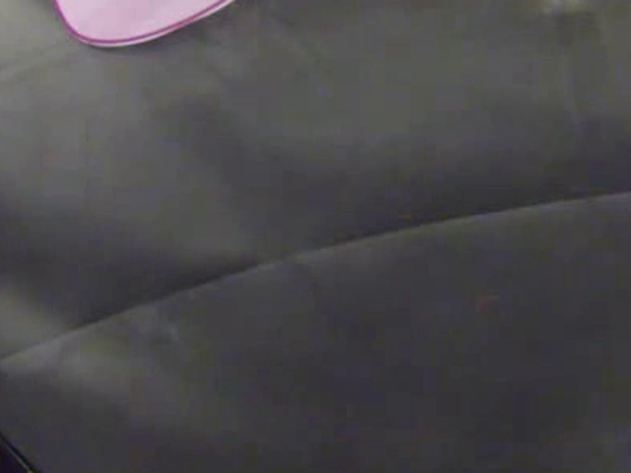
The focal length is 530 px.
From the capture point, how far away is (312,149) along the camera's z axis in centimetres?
47.1

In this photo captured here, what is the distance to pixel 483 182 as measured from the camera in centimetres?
45.2

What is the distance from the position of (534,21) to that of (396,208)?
0.823 feet

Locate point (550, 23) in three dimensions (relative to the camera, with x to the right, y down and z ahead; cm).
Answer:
(20.3, -24.9, 41.9)

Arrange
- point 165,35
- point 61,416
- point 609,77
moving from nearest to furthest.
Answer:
1. point 609,77
2. point 165,35
3. point 61,416

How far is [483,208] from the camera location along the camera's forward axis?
17.89 inches

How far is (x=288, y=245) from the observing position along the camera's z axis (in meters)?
0.485

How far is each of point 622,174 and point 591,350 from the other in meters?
0.210

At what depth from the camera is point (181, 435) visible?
1.742 ft

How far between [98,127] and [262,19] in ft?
0.661

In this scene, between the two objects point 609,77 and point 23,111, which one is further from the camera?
point 23,111

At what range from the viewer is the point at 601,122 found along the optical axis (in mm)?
426

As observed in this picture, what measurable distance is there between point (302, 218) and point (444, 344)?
0.195 m

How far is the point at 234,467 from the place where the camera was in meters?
0.531

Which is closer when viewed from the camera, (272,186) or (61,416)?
(272,186)

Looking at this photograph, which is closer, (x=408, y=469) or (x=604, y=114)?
(x=604, y=114)

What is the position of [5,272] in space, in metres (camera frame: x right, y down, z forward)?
(-0.365, 0.019, 0.523)

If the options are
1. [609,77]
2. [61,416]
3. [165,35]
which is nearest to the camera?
[609,77]

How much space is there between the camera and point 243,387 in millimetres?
510

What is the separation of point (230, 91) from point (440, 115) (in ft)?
0.642

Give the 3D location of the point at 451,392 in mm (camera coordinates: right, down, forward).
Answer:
(137, 178, 483)

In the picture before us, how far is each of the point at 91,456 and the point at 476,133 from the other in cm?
60.9

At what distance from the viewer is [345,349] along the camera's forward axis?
1.603 feet
